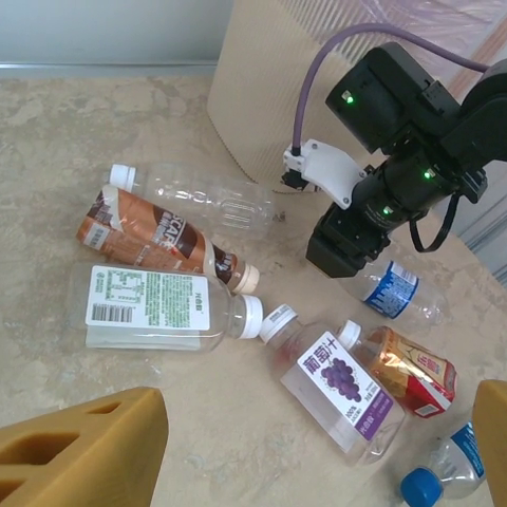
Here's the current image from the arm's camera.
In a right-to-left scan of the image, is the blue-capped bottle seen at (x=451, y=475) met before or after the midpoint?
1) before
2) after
1

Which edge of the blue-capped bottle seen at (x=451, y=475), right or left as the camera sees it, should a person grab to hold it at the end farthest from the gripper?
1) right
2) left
1

